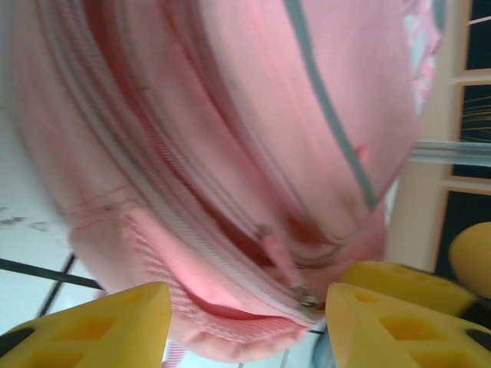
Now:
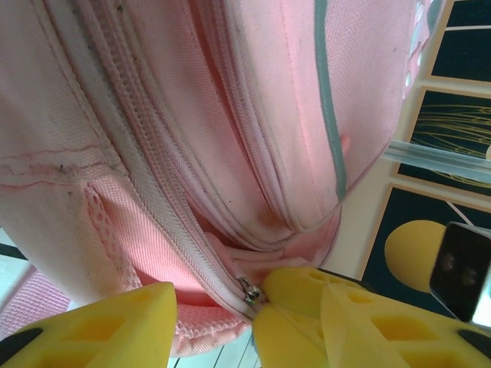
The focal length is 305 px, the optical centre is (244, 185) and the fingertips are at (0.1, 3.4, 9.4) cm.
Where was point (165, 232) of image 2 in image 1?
[193, 250]
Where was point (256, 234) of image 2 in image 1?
[295, 251]
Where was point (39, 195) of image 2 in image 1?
[96, 230]
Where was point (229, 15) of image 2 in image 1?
[222, 74]
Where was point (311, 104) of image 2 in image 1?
[316, 126]
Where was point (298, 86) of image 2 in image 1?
[299, 113]
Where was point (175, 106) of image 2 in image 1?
[198, 150]
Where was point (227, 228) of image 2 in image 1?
[266, 248]
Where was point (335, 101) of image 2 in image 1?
[341, 121]
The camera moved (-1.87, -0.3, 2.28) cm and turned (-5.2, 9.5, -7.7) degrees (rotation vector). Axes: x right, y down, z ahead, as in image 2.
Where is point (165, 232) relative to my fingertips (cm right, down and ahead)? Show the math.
In image 1: (193, 250)
Lens distortion: small
With the camera's turn undone = (193, 250) rotated by (5.2, -9.5, 7.7) degrees = (133, 213)
Disparity in x = 133 - 165 = -32 px
Pixels from centre = 133 - 244 = -111 px
Depth = (focal length * move right - pixels from centre * move ahead) / disparity = (305 * (-1.87) - (-111) * 2.28) / (-32) = (-570.35 - (-253.08)) / (-32) = -317.27 / (-32) = 9.9 cm
Right of the camera = (x - centre x) * depth / focal length = (165 - 244) * 9.9 / 305 = -2.6 cm
Down from the camera = (y - centre y) * depth / focal length = (232 - 185) * 9.9 / 305 = 1.5 cm
Offset = (right, down, depth) - fingertips = (-2.6, 1.5, 9.9) - (0.1, 3.4, 9.4) = (-2.7, -1.9, 0.5) cm
If I closed now, would that point be between the fingertips? maybe
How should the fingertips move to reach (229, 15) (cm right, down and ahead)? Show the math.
In image 1: (222, 74)
Lens distortion: small
With the camera's turn undone = (222, 74) rotated by (5.2, -9.5, 7.7) degrees = (186, 33)
Disparity in x = 186 - 229 = -43 px
Pixels from centre = 186 - 244 = -58 px
Depth = (focal length * move right - pixels from centre * move ahead) / disparity = (305 * (-1.87) - (-58) * 2.28) / (-43) = (-570.35 - (-132.24)) / (-43) = -438.11 / (-43) = 10.2 cm
Right of the camera = (x - centre x) * depth / focal length = (229 - 244) * 10.2 / 305 = -0.5 cm
Down from the camera = (y - centre y) * depth / focal length = (15 - 185) * 10.2 / 305 = -5.7 cm
Offset = (right, down, depth) - fingertips = (-0.5, -5.7, 10.2) - (0.1, 3.4, 9.4) = (-0.6, -9.1, 0.8) cm
If I closed now, would that point be between the fingertips? no
